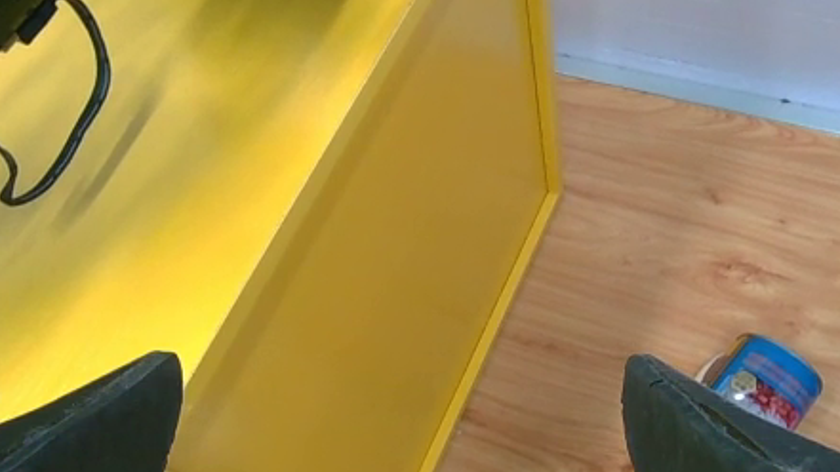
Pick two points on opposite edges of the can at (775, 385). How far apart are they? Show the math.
True size ~ 6.1 cm
Opposite edges: (728, 354), (809, 408)
Size in pixels = sqrt((809 - 728)**2 + (408 - 354)**2) = 97 px
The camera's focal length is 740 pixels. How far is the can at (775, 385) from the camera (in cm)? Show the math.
Distance = focal length * true size / size in pixels = 740 * 6.1 / 97 = 46.5 cm
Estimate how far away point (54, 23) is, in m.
0.34
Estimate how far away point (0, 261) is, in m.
0.29
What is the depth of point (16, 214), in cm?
29.7
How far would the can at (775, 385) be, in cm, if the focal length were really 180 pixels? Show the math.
Distance = focal length * true size / size in pixels = 180 * 6.1 / 97 = 11.3 cm
